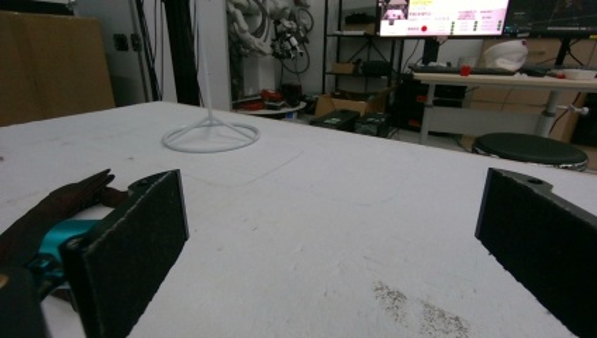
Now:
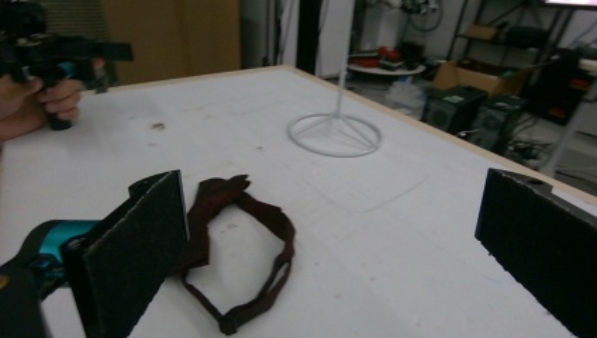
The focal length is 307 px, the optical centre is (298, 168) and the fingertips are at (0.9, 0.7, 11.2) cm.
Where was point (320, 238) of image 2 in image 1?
[199, 211]
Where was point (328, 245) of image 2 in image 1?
[208, 214]
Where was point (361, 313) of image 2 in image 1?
[245, 255]
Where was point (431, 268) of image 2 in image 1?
[311, 209]
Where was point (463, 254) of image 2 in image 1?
[338, 194]
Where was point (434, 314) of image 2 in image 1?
[316, 239]
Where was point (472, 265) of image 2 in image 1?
[346, 199]
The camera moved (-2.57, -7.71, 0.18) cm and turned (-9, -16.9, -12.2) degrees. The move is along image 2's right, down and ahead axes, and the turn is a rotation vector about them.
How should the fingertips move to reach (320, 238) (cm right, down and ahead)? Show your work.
Same point in image 1: (199, 211)
Lens distortion: small
Corrected for the turn = (199, 211) rotated by (9, 16.9, 12.2) degrees = (291, 150)
Disparity in y = 150 - 238 = -88 px
Pixels from centre = 150 - 168 = -18 px
Depth = (focal length * move down - pixels from centre * move ahead) / disparity = (307 * (-7.71) - (-18) * 0.18) / (-88) = (-2366.97 - (-3.24)) / (-88) = -2363.73 / (-88) = 26.9 cm
Right of the camera = (x - centre x) * depth / focal length = (320 - 298) * 26.9 / 307 = 1.9 cm
Down from the camera = (y - centre y) * depth / focal length = (238 - 168) * 26.9 / 307 = 6.1 cm
From the fingertips = (right, down, depth) - fingertips = (1.9, 6.1, 26.9) - (0.9, 0.7, 11.2) = (1.0, 5.4, 15.7) cm
Is that point where the fingertips would close? no
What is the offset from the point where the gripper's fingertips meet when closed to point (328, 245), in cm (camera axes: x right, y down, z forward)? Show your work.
Same point in image 1: (208, 214)
Lens distortion: small
Corrected for the turn = (208, 214) rotated by (9, 16.9, 12.2) degrees = (299, 155)
Disparity in y = 155 - 245 = -90 px
Pixels from centre = 155 - 168 = -13 px
Depth = (focal length * move down - pixels from centre * move ahead) / disparity = (307 * (-7.71) - (-13) * 0.18) / (-90) = (-2366.97 - (-2.34)) / (-90) = -2364.63 / (-90) = 26.3 cm
Right of the camera = (x - centre x) * depth / focal length = (328 - 298) * 26.3 / 307 = 2.6 cm
Down from the camera = (y - centre y) * depth / focal length = (245 - 168) * 26.3 / 307 = 6.6 cm
From the fingertips = (right, down, depth) - fingertips = (2.6, 6.6, 26.3) - (0.9, 0.7, 11.2) = (1.7, 5.9, 15.1) cm
Is that point where the fingertips would close? no
